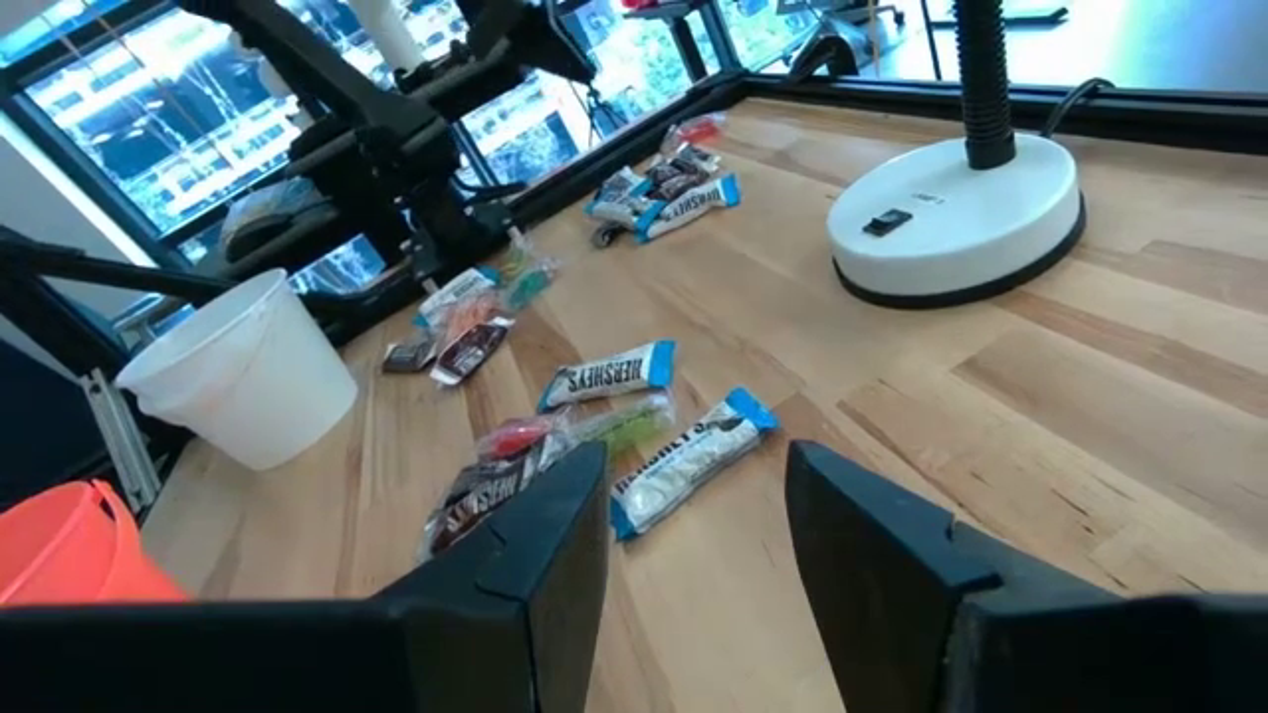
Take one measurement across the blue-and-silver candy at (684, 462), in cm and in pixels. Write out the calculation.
Actual size ~ 2.5 cm
Edges: (669, 443), (702, 485)
Size in pixels = sqrt((702 - 669)**2 + (485 - 443)**2) = 53 px
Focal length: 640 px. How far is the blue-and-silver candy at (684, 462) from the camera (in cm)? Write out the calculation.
Depth = focal length * actual size / size in pixels = 640 * 2.5 / 53 = 30.2 cm
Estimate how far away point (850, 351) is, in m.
0.326
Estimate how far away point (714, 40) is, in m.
3.283
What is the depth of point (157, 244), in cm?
323.3
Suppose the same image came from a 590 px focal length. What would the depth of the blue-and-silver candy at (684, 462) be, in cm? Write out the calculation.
Depth = focal length * actual size / size in pixels = 590 * 2.5 / 53 = 27.8 cm
